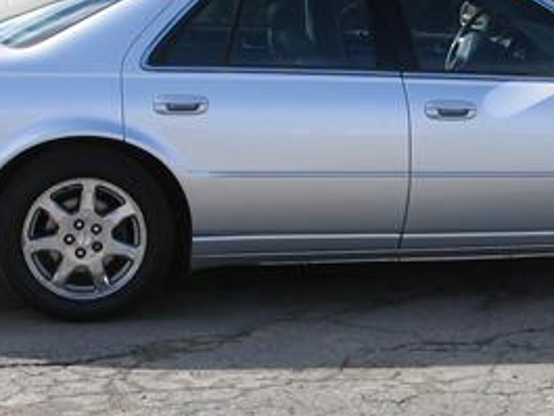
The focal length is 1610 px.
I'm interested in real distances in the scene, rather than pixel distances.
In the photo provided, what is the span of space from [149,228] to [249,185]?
0.44 meters

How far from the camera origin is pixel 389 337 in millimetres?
6507

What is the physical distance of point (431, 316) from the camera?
680 cm

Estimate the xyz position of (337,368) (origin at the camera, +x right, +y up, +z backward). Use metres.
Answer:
(0.23, -0.61, -6.10)

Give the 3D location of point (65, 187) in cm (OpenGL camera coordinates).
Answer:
(-84, 8, -652)

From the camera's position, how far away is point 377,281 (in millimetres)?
7370

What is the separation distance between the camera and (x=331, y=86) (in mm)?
6597

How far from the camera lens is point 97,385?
5.94m

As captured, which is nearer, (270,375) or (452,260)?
(270,375)

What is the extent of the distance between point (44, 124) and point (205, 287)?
1250 mm

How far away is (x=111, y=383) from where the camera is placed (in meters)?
5.97

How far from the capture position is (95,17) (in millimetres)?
6664

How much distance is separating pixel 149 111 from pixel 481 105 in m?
1.36

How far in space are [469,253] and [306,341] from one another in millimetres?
858

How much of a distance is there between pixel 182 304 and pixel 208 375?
39.6 inches

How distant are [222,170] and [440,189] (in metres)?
0.90

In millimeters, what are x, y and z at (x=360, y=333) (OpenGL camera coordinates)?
(340, -510, -6564)

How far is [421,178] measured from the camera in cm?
662

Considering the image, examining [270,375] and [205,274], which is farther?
[205,274]

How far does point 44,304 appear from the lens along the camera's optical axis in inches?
260
